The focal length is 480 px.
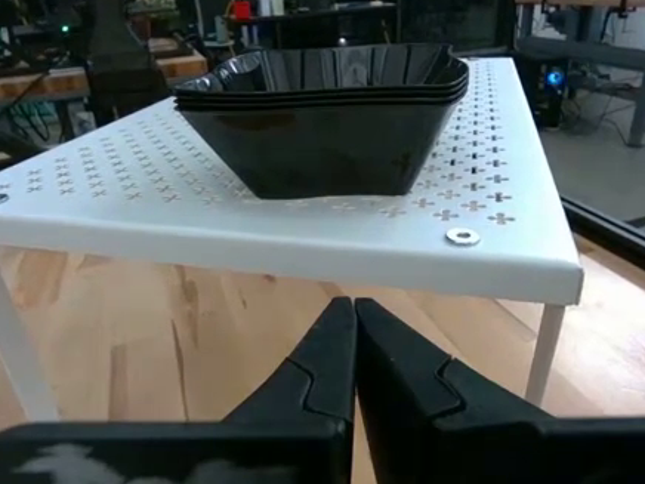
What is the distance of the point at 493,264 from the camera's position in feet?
0.416

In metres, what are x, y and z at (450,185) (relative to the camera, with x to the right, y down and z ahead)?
(0.045, -0.020, 0.169)

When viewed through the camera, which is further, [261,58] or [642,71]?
[642,71]

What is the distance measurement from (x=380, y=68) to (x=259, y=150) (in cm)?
8.4

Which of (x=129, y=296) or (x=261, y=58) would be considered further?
(x=129, y=296)

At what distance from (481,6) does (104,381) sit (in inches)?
205.08

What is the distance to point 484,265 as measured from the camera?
0.127 metres

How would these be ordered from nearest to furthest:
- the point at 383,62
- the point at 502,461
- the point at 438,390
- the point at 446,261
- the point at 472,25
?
the point at 502,461, the point at 438,390, the point at 446,261, the point at 383,62, the point at 472,25

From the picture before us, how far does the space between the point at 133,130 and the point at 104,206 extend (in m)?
0.100

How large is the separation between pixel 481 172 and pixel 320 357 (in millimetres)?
126

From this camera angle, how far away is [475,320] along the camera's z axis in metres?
0.341

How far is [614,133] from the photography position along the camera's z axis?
3.344 metres

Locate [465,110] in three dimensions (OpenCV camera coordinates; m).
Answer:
(0.075, -0.069, 0.253)

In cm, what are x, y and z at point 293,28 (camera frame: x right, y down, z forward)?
(-21.6, -159.9, 359.3)

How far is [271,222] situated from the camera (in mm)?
152

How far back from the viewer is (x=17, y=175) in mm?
206

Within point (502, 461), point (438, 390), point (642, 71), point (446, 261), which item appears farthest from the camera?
point (642, 71)

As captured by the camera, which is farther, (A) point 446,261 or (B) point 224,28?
(B) point 224,28

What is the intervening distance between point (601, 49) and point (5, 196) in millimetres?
3707

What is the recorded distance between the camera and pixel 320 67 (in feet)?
0.709

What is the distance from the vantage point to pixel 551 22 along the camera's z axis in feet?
11.751

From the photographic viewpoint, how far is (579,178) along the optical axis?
8.892 feet

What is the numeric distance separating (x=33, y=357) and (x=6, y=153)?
0.526m
